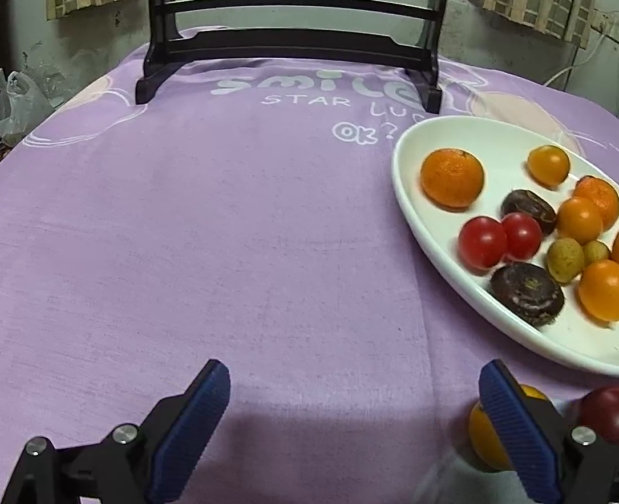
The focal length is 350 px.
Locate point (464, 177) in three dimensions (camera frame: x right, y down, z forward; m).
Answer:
(0.096, -0.048, 0.202)

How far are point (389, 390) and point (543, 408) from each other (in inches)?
3.05

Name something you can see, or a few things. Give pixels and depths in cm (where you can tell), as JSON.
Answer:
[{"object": "dark wooden stand", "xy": [296, 47], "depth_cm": 37.7}, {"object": "yellow-orange fruit", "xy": [488, 436]}, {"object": "clear plastic bag", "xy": [19, 107]}]

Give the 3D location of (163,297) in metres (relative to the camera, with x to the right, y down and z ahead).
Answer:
(-0.077, 0.023, 0.171)

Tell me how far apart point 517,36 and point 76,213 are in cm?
115.2

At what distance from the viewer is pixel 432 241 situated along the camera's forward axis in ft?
0.51

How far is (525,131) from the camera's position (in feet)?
0.90

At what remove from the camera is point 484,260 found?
0.17m

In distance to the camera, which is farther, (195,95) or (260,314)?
(195,95)

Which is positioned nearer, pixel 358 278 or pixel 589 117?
pixel 358 278

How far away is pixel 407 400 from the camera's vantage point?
0.14 metres

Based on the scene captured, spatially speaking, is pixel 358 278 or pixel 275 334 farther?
pixel 358 278

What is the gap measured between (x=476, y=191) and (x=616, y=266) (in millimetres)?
105

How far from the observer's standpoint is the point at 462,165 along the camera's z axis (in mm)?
203

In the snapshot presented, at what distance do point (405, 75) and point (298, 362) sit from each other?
0.41 m

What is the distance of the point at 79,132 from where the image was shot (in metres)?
0.28

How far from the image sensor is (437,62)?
1.130ft

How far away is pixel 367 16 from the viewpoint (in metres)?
0.83
